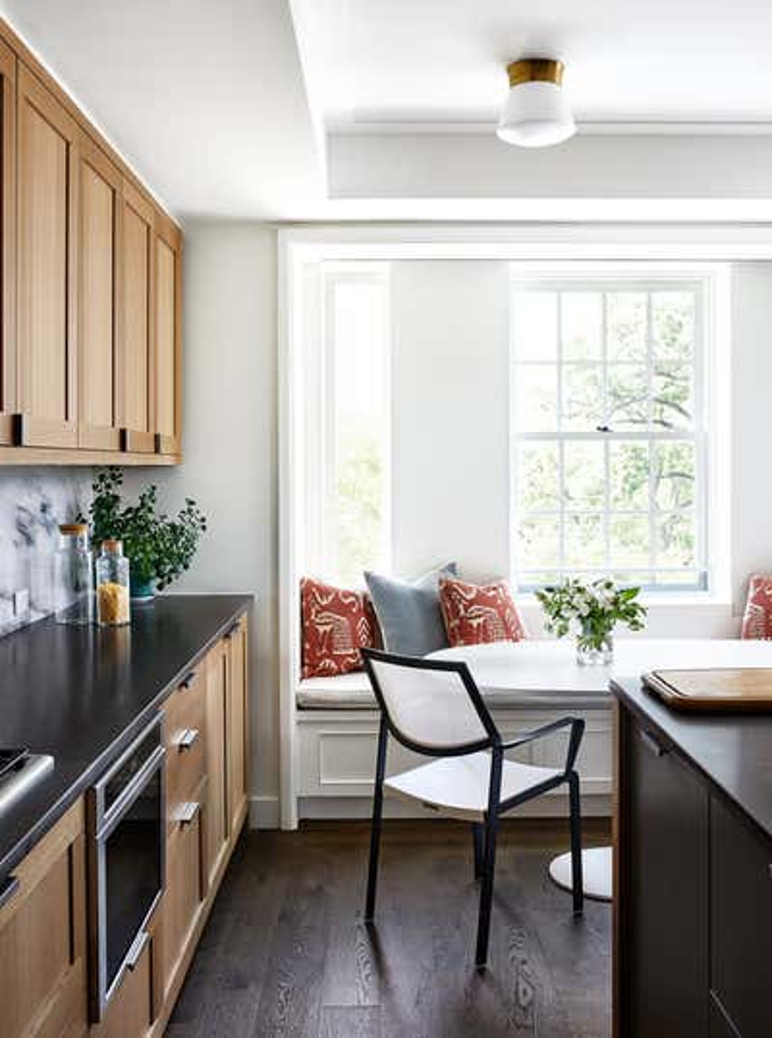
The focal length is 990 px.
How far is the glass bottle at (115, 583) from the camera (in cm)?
307.0
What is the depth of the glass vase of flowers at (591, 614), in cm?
324.6
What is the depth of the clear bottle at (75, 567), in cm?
314.8
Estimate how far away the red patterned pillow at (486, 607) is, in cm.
409.8
